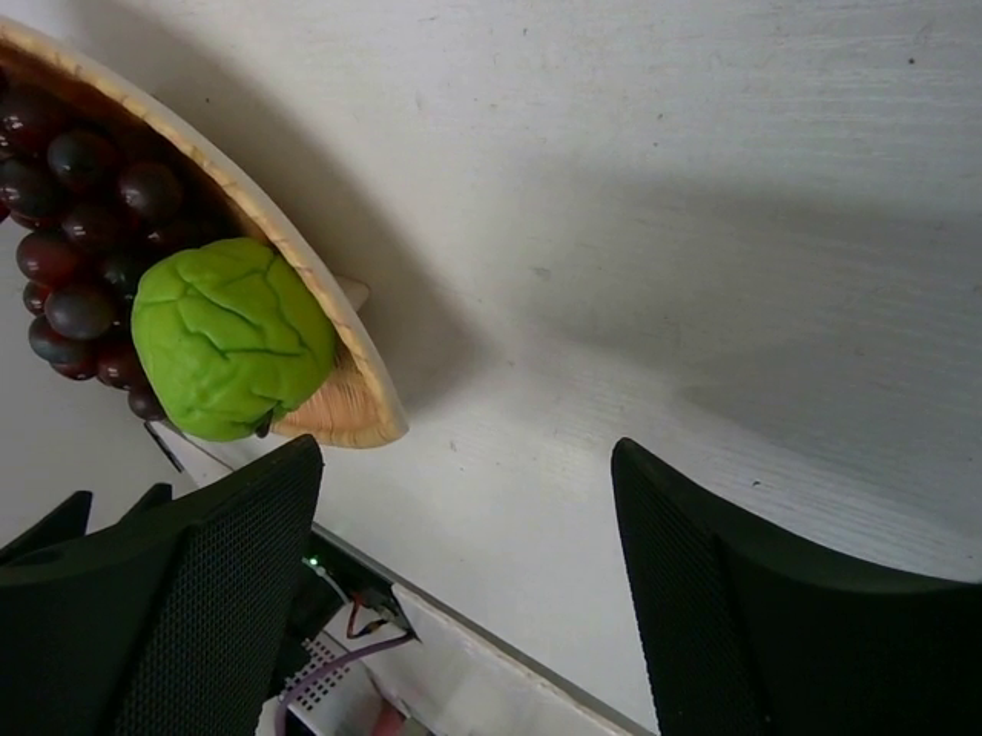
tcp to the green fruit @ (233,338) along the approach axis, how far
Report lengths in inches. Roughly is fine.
2
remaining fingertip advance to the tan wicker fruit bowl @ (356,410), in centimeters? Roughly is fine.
7
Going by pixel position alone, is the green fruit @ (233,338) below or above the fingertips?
above
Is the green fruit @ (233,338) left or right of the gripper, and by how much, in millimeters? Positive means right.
-77
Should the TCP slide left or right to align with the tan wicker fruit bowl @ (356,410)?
left
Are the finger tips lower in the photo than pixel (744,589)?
no
